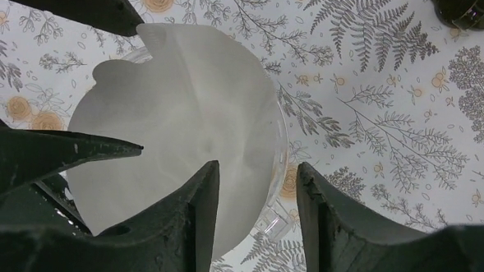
How far forward must the end effector still travel before its fingertips come level with the white coffee filter at pixel (181, 115)? Tell me briefly.
It's 29 mm.
Right or left: which way to slide the gripper toward the white coffee filter at pixel (181, 115)? Tell me briefly.
My answer: left.
